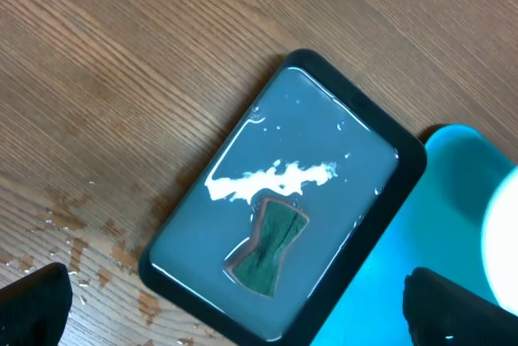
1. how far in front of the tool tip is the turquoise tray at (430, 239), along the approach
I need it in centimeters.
Close to 24.9 centimeters.
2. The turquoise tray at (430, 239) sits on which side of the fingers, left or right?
Right, judging by the image.
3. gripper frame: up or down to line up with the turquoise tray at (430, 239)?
Shift down.
